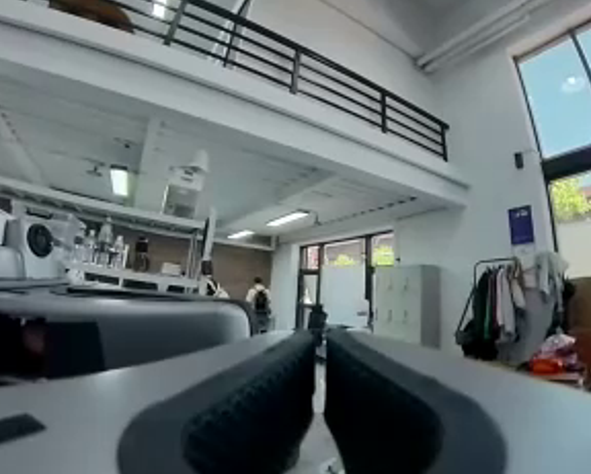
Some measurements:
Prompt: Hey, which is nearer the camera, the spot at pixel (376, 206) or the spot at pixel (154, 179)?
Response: The spot at pixel (154, 179)

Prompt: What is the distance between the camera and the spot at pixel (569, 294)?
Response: 2.58 m

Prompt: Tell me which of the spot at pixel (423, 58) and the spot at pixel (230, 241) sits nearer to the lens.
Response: The spot at pixel (423, 58)

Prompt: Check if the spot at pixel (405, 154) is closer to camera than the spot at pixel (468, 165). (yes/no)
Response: Yes

